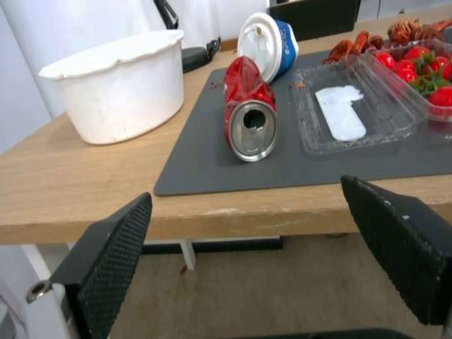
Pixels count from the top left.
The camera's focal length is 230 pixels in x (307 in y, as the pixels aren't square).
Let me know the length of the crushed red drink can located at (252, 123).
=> Approx. 126 millimetres
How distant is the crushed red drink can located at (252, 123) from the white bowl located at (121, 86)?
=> Approx. 195 millimetres
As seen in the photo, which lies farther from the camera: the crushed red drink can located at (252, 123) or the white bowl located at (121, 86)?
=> The white bowl
